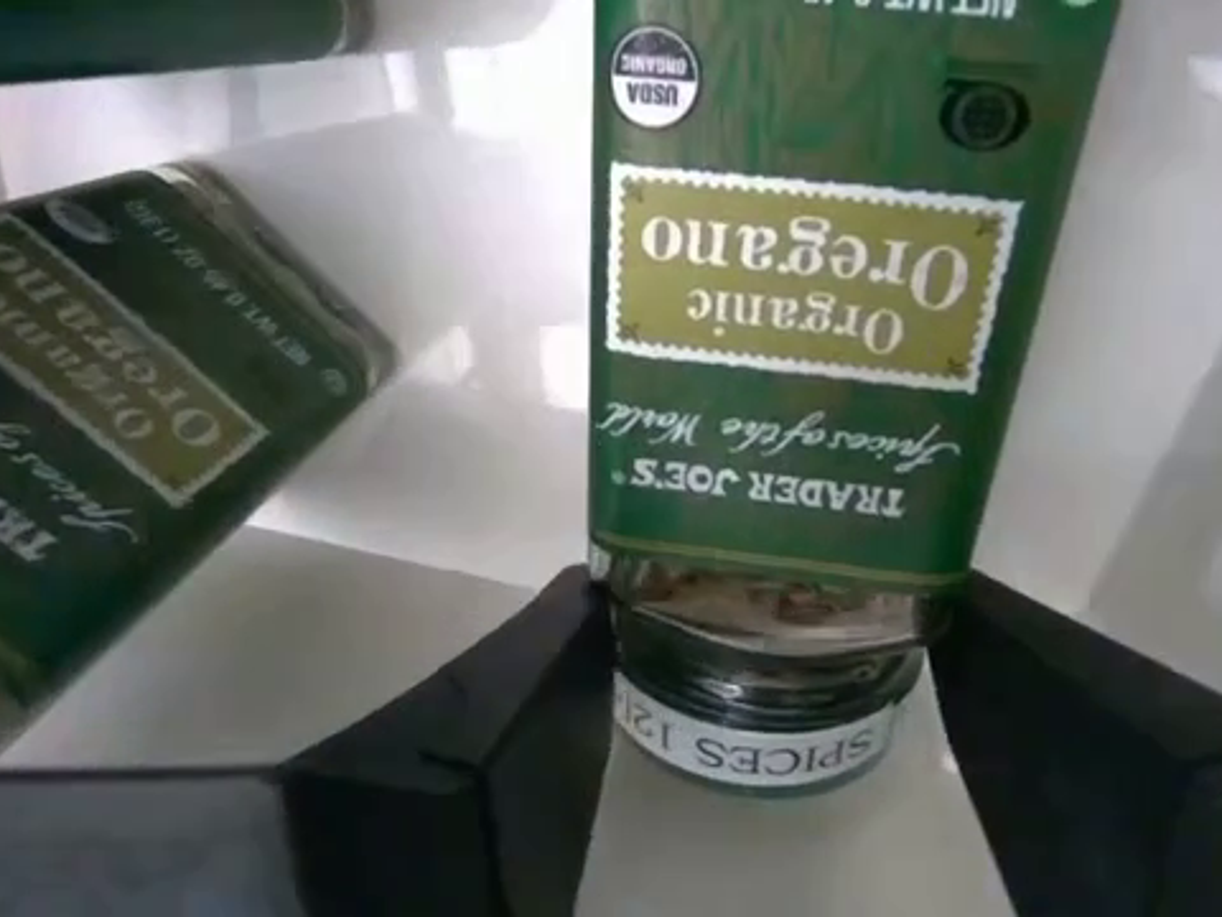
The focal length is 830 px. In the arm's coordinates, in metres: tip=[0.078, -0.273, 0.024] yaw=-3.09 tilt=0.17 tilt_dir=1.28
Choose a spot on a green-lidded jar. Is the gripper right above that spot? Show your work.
Green-lidded jar: pixel (126, 360)
Where the gripper would land: (765, 611)
Gap right in the image ≈ -0.075 m
Gap up in the image ≈ 0.035 m
Image right, in the arm's axes = (cos(yaw), sin(yaw)) = (cos(-3.09), sin(-3.09)) = (-0.999, -0.052)
Image up, in the arm's axes = (-sin(yaw), cos(yaw)) = (0.052, -0.999)
Move = gap right × image right + gap up × image up = -0.075 × (-0.999, -0.052) + 0.035 × (0.052, -0.999) = (0.077, -0.031) m
Target = tip + move = (0.078, -0.273) + (0.077, -0.031) = (0.155, -0.304) m
Length of the move = √(0.077² + (-0.031)²) = 0.083 m
Lined up (within 0.02 m)? 0.083 ≥ 0.02, so no
